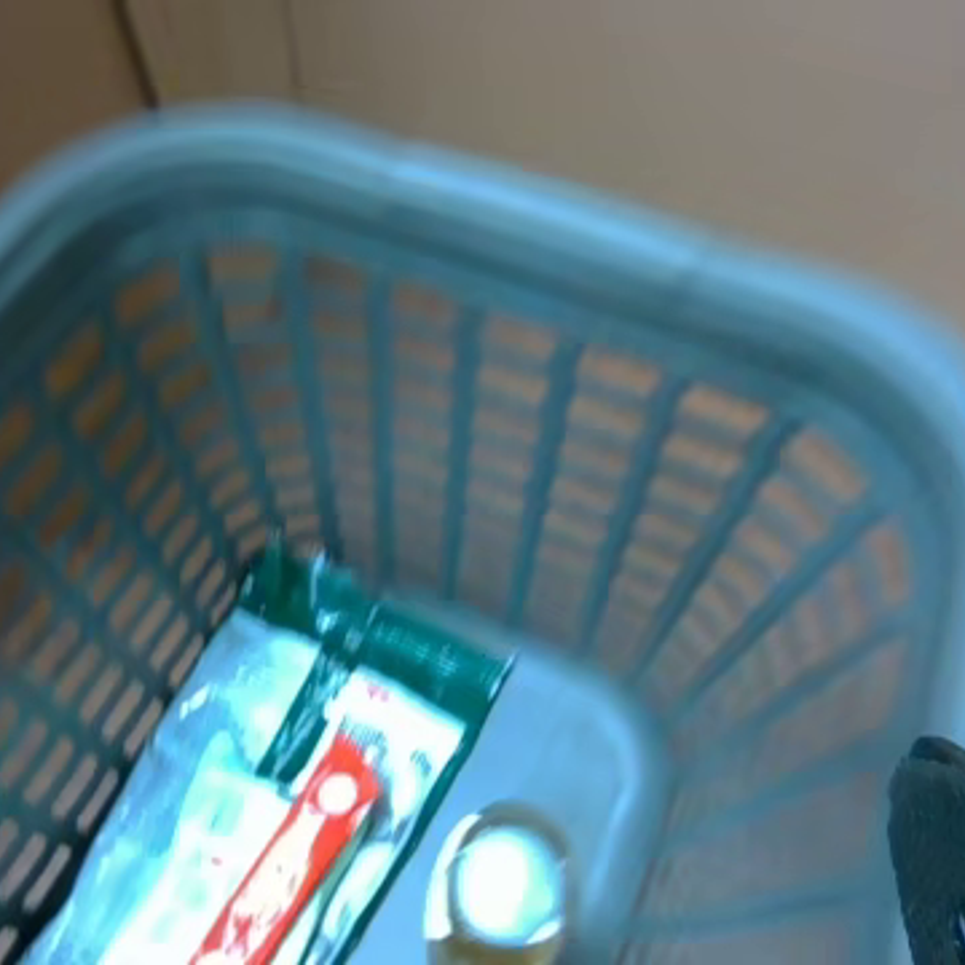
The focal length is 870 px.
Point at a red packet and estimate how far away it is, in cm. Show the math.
Location: (333, 805)
Edge pixels: (266, 848), (319, 884)
Span in the image = √((319 − 266)² + (884 − 848)²) = 64 px
Actual span ≈ 2.6 cm
Depth = focal length × actual span / span in the image = 870 × 2.6 / 64 = 35.3 cm
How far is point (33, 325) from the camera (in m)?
0.262
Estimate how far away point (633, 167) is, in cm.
46.2
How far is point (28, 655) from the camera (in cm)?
31.5
